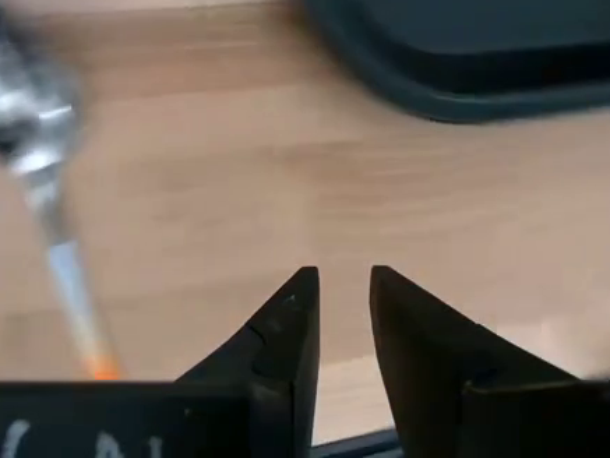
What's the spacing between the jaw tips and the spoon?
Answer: It measures 12.3 cm.
